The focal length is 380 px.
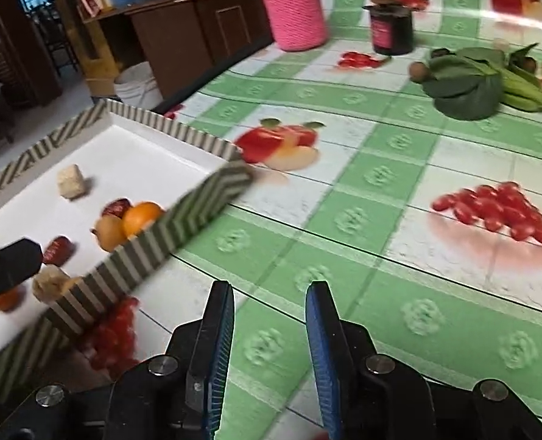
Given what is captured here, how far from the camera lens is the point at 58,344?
0.674ft

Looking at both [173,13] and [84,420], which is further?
[173,13]

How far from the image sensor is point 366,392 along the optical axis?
75 mm

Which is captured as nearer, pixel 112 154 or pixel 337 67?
pixel 112 154

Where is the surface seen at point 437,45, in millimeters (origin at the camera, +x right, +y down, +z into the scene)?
(229, -234, 435)

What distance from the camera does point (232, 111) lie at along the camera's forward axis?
15.88 inches

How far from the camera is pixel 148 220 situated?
0.246 m

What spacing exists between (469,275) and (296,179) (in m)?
0.152

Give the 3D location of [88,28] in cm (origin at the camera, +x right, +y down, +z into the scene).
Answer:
(-106.6, -110.4, 179.8)

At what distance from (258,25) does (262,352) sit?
1.505 meters

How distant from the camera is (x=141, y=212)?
0.818 feet

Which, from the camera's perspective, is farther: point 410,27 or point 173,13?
point 173,13

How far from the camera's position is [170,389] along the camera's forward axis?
7.4 cm

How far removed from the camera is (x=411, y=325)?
188 mm

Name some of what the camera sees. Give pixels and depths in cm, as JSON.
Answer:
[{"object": "pink knitted sleeve", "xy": [292, 10], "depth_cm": 44.7}, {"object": "green checked cloth", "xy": [382, 193], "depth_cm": 26.3}, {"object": "small dark jar", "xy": [391, 28], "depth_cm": 40.5}]

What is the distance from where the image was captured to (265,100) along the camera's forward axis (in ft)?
1.328

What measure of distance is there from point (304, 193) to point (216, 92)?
9.21 inches

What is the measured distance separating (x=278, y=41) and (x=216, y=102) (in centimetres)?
15.8
